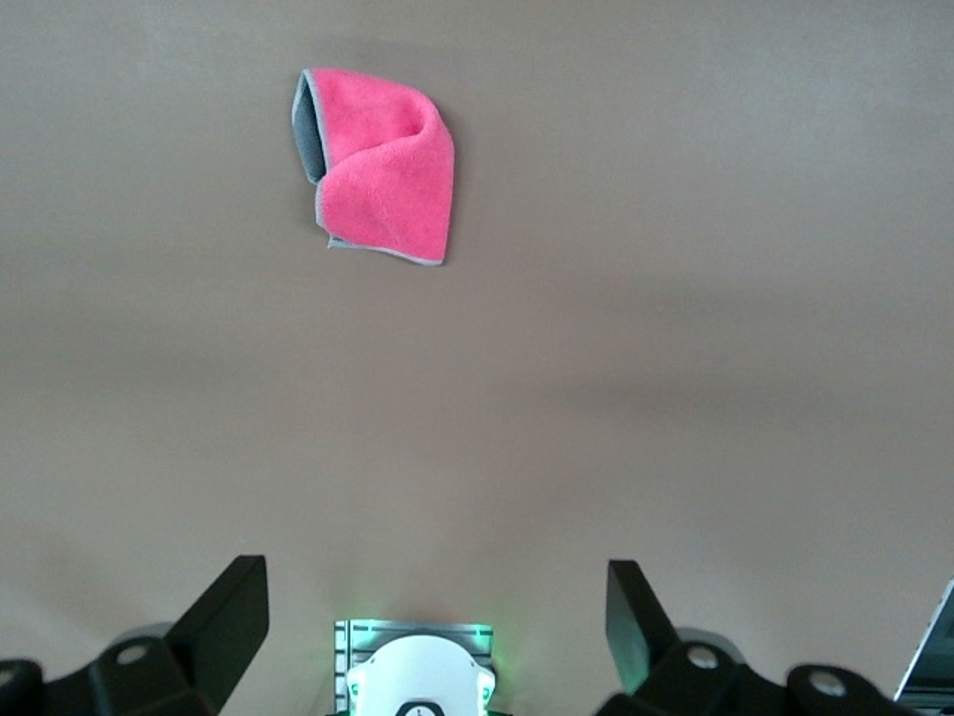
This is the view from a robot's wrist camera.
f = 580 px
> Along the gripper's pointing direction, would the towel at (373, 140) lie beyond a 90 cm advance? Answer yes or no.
No
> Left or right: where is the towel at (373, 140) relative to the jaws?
The towel at (373, 140)? left.
